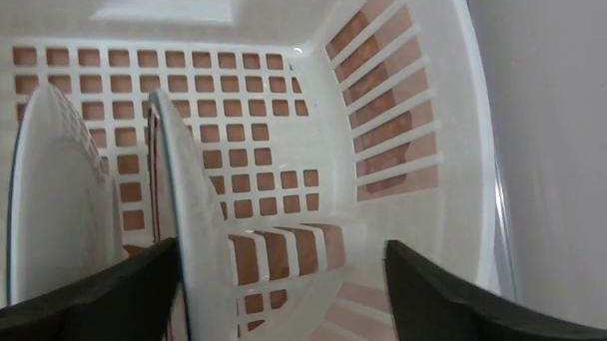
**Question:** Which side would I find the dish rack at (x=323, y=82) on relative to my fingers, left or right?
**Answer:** Right.

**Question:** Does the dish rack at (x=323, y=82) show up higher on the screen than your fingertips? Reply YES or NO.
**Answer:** YES.

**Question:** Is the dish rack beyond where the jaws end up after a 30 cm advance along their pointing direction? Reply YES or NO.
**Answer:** NO.

